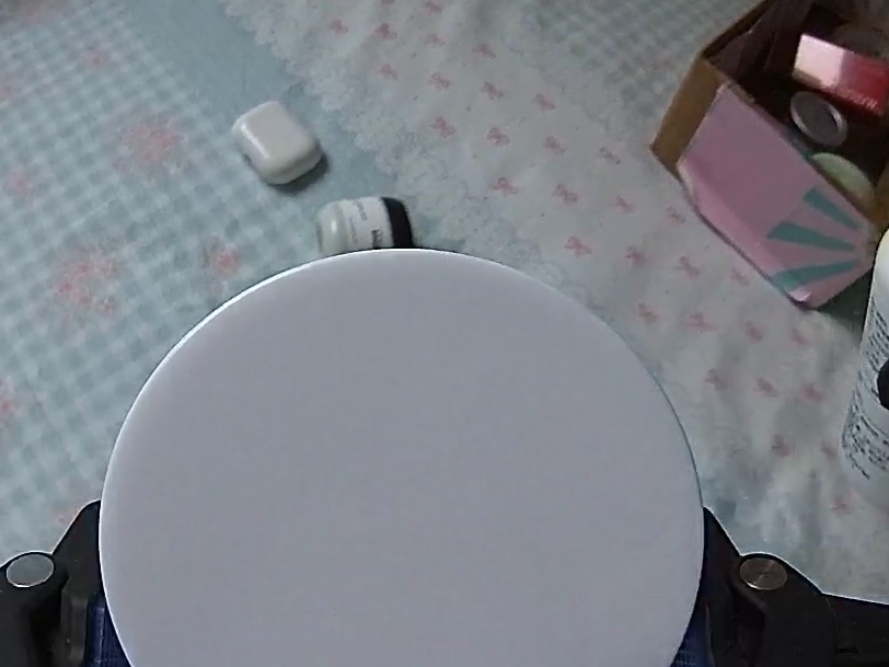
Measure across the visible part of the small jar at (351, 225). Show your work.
True span ≈ 5.1 cm
Edge pixels: (317, 229), (410, 220)
Span in pixels = √((410 − 317)² + (229 − 220)²) = 93 px
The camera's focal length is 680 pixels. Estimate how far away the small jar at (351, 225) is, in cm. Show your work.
Depth = focal length × true span / span in pixels = 680 × 5.1 / 93 = 37.3 cm
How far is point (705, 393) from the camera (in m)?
0.38
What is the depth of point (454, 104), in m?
0.47
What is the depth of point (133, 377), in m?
0.36
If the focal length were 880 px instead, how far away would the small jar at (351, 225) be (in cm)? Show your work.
Depth = focal length × true span / span in pixels = 880 × 5.1 / 93 = 48.3 cm
